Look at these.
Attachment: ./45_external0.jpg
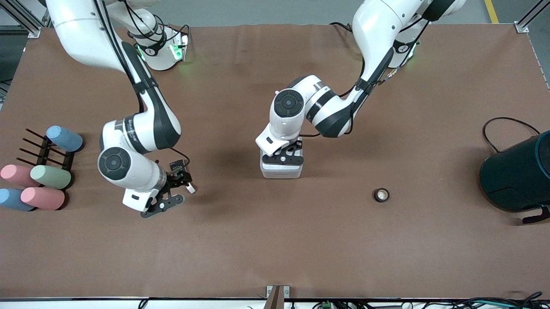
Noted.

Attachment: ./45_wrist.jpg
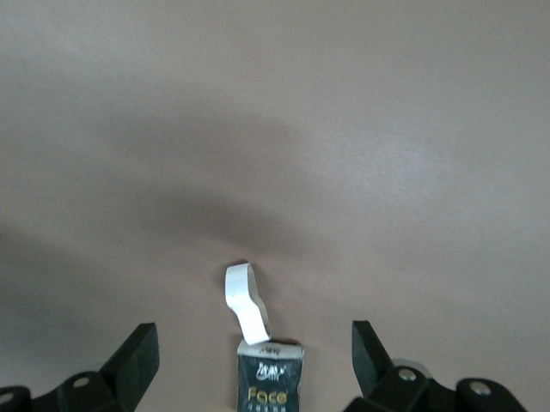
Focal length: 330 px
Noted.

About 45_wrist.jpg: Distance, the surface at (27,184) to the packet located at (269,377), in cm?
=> ~24.9 cm.
